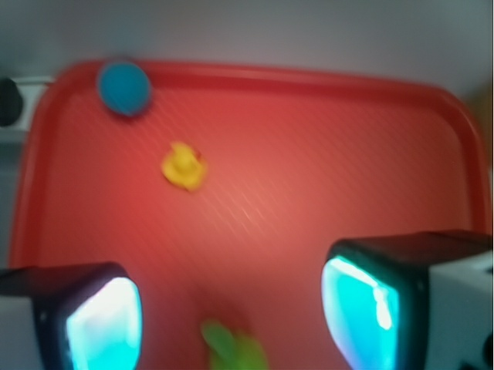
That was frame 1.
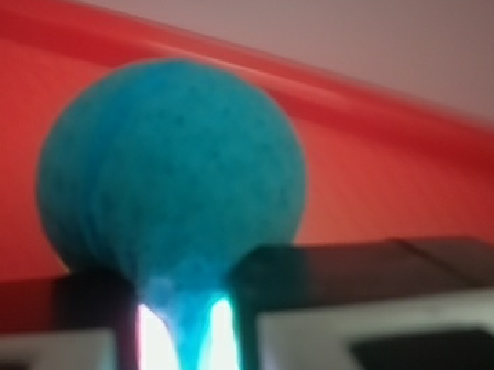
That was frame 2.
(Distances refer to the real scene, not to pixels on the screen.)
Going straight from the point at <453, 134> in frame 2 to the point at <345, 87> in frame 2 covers 2.1 in.
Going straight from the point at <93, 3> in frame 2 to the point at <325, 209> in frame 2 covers 5.2 in.
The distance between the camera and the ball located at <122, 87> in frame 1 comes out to 8.1 in.
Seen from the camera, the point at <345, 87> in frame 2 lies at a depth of 7.8 in.
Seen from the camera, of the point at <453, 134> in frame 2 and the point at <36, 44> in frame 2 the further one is the point at <453, 134> in frame 2.
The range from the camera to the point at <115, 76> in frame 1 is 8.1 in.
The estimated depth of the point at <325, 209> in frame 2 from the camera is 7.9 in.
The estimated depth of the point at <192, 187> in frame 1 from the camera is 8.6 in.
